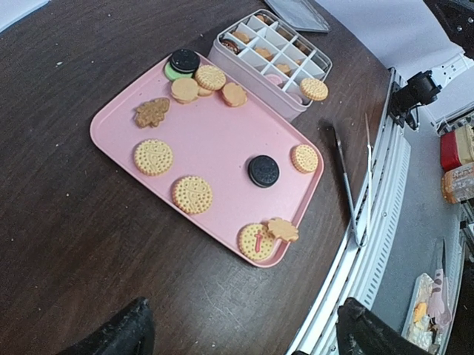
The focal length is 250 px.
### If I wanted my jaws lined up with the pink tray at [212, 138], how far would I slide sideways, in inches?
1.8 left

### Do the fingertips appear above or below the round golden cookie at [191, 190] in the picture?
Below.

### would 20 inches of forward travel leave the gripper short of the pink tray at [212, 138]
No.

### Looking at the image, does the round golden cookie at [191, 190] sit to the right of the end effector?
No.

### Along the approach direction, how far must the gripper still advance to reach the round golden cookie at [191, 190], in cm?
20.4

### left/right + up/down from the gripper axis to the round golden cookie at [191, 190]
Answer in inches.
2.6 left / 1.6 down

